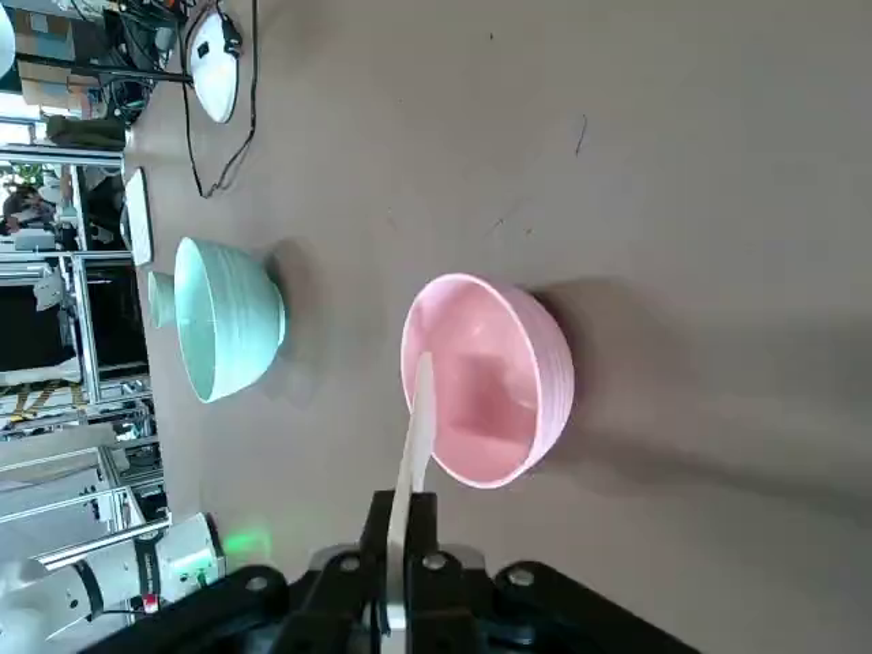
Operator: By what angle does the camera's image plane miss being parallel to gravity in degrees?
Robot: 36
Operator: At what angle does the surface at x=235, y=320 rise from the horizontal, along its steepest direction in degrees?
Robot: 71
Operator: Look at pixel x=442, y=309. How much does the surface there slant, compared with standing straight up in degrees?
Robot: 23
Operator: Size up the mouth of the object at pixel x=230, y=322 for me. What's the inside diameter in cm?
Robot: 19
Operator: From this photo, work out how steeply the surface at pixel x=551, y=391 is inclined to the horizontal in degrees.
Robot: 75
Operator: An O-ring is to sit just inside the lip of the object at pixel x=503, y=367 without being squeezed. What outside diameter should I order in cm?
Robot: 11
